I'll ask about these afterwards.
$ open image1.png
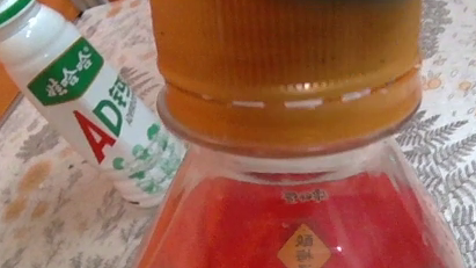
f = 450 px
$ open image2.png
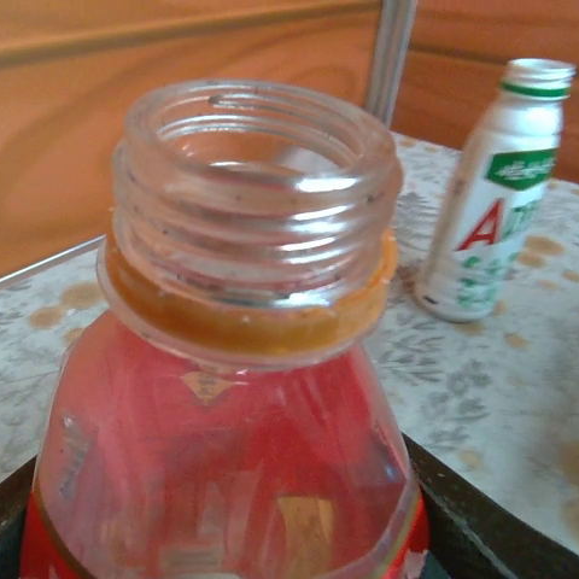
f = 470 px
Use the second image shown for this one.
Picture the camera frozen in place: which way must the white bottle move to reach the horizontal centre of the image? Left.
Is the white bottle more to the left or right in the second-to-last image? Left.
